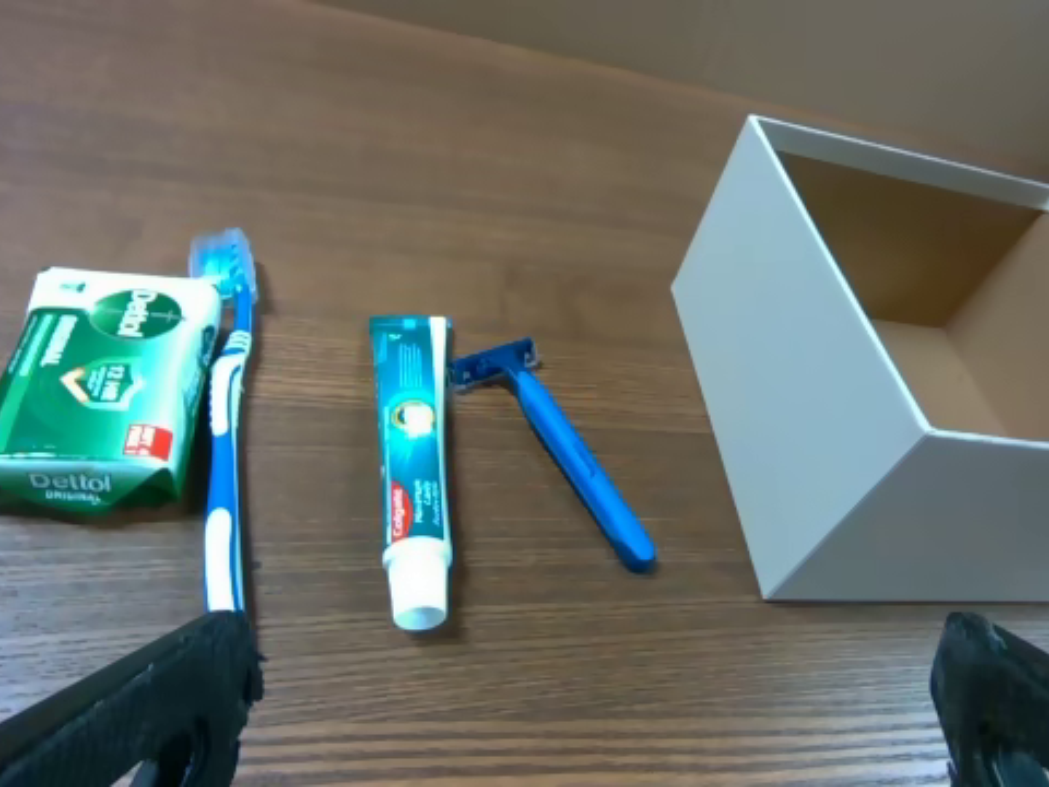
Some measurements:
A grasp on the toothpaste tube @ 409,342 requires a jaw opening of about 0.020 meters.
